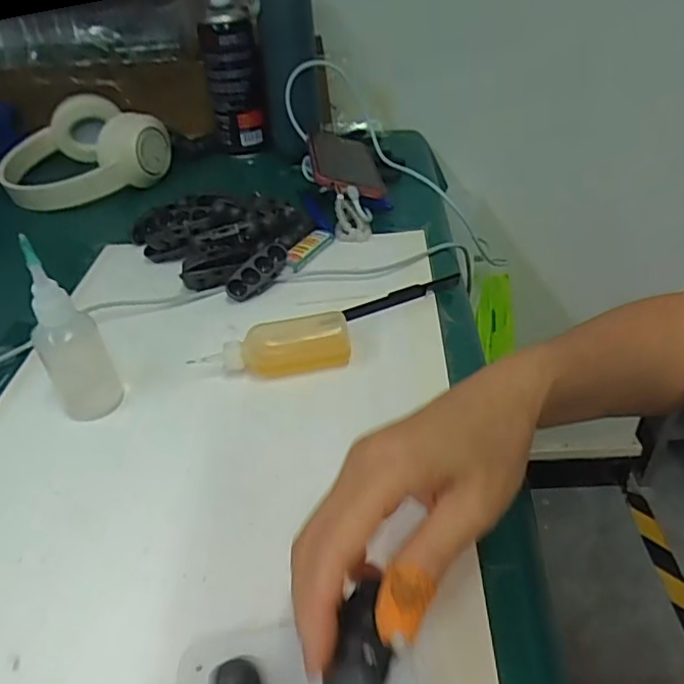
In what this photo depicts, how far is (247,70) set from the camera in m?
0.694

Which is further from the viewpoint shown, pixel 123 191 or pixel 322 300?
pixel 123 191

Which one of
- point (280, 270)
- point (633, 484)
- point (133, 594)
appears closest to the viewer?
point (133, 594)

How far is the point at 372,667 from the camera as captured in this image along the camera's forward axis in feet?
0.652

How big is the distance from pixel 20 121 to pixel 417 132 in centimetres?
55.9

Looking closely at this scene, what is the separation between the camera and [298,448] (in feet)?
1.199

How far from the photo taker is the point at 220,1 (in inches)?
26.10

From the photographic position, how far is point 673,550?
3.900ft

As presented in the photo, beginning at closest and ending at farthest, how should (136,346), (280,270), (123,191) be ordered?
(136,346)
(280,270)
(123,191)

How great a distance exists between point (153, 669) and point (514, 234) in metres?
0.930

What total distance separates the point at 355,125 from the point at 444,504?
0.694m

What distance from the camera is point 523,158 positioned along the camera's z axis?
85.1 centimetres

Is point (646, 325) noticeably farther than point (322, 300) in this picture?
No

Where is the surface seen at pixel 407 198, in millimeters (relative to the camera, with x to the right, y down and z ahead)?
(80, -173, 702)

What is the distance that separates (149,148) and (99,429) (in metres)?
0.401

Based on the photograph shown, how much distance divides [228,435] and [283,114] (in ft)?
1.587

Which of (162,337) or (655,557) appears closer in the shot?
(162,337)

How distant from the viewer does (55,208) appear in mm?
674

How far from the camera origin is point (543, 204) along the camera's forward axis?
989 millimetres

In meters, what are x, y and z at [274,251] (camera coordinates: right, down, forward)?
(-0.059, -0.078, 0.508)

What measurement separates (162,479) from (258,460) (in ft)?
0.192

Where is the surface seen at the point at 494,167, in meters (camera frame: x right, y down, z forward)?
(0.231, -0.263, 0.878)

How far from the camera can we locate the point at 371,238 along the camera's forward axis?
564mm
